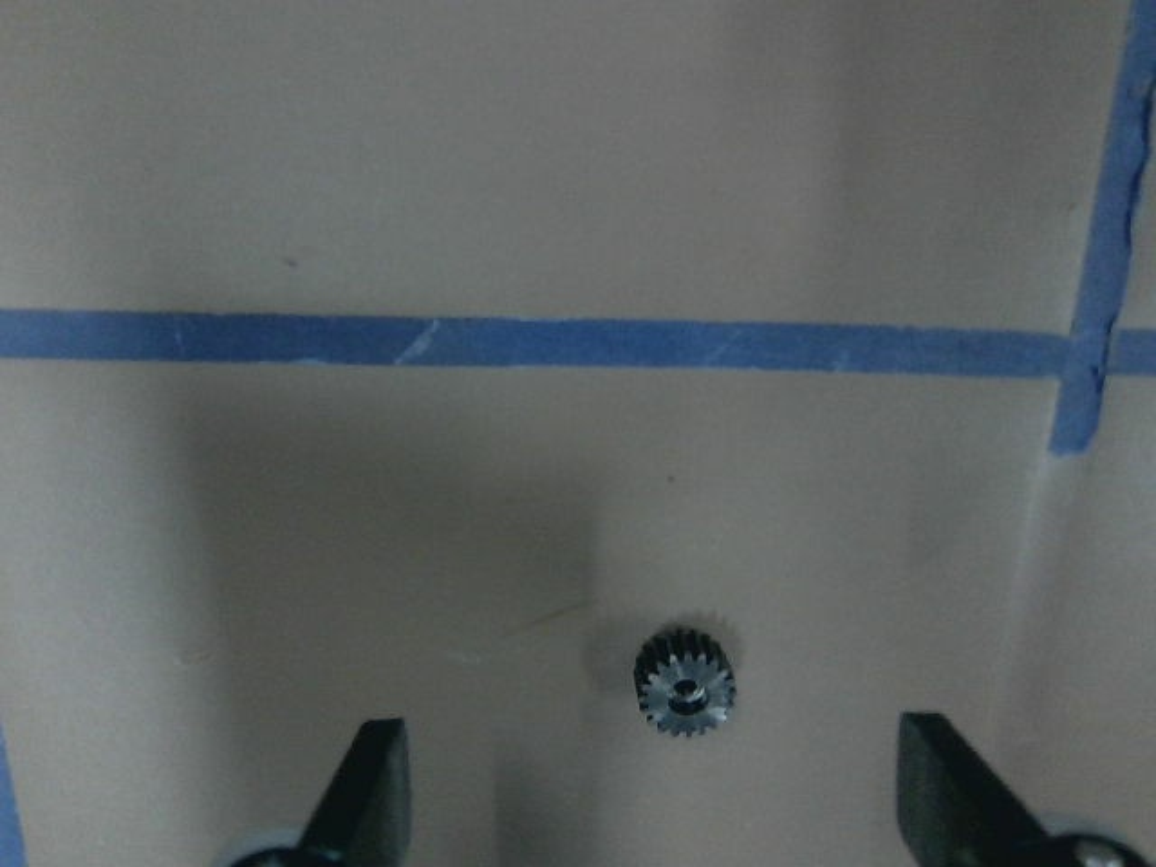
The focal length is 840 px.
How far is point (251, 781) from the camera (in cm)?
19.8
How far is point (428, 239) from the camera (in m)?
0.165
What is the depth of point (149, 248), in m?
0.164
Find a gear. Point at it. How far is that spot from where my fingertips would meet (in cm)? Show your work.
Where the fingertips would meet: pixel (647, 737), depth ≈ 16.0 cm
Gear: pixel (683, 678), depth ≈ 18.3 cm
Forward = object depth − fingertip depth = 18.3 − 16.0 = 2.3 cm
Right of the fingertips ≈ 1.0 cm
Down from the fingertips ≈ -0.5 cm
Straight-line distance = √(forward² + right² + down²) = √(2.3² + 1.0² + (-0.5)²) = 2.6 cm
